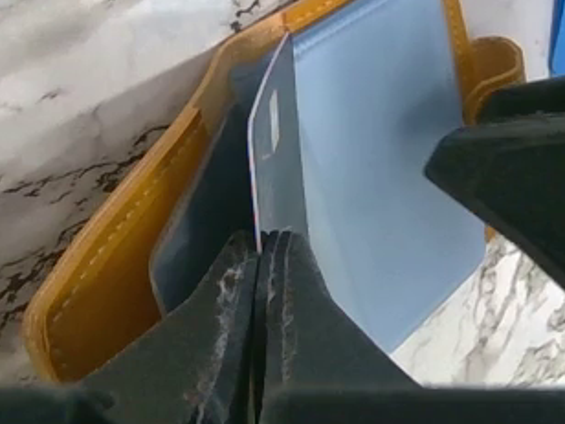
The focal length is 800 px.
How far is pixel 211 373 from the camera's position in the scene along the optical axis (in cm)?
8.3

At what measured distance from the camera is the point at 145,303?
166mm

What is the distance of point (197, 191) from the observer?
0.16 metres

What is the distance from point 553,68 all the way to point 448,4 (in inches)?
2.88

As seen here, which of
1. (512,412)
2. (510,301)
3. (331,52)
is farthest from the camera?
(510,301)

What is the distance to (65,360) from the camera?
6.07 inches

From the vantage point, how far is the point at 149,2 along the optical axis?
16.0 cm

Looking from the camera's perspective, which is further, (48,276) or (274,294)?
(48,276)

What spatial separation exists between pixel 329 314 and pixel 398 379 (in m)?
0.02

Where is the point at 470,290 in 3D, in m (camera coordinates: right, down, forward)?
(0.064, 0.026, 0.271)

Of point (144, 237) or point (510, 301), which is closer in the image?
point (144, 237)

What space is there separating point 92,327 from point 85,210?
0.077ft

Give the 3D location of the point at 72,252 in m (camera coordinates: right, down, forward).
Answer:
(-0.040, 0.008, 0.155)

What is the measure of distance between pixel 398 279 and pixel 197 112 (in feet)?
0.27

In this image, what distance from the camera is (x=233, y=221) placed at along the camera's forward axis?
166 millimetres

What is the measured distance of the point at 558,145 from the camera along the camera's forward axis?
169mm

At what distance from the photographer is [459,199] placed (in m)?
0.19

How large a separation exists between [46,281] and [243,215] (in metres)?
0.04

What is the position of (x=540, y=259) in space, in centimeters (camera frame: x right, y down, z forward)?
(5.9, 1.1, 18.1)

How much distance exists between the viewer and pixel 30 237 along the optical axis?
0.16 metres

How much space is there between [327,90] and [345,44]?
1.2 cm

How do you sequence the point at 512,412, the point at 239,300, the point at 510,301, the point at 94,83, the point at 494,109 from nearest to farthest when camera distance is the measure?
the point at 512,412 → the point at 239,300 → the point at 94,83 → the point at 494,109 → the point at 510,301
